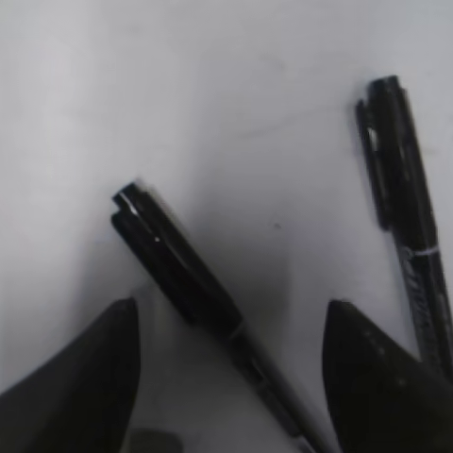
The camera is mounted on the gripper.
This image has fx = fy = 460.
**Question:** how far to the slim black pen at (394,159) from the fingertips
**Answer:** Looks like 6.6 cm.

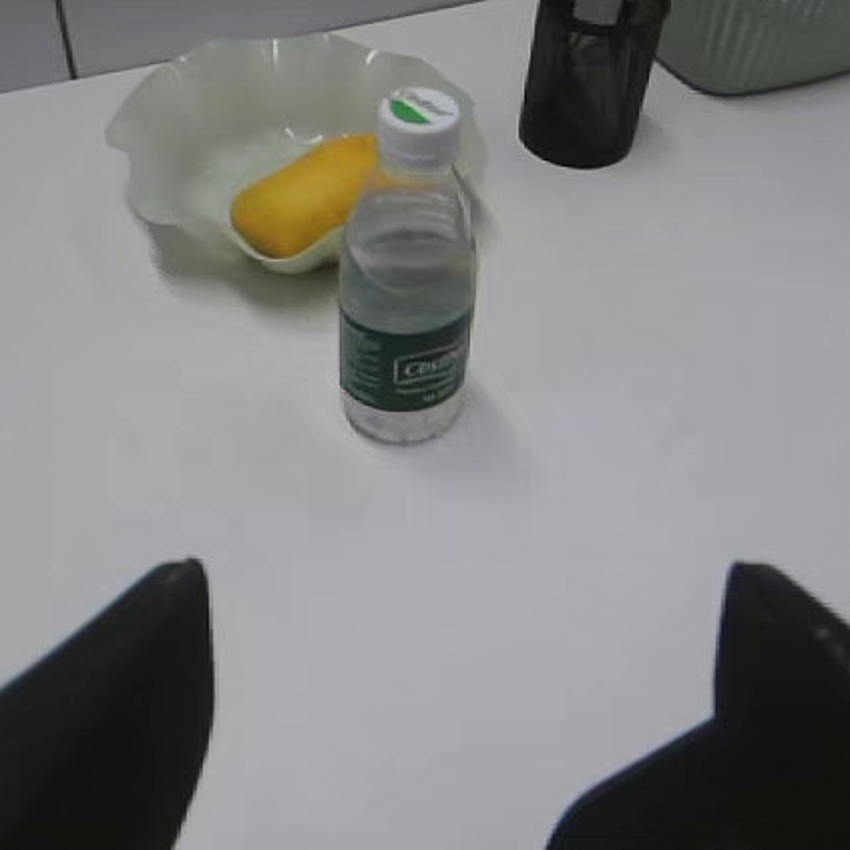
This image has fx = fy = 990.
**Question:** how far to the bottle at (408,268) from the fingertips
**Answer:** Looks like 28.5 cm.

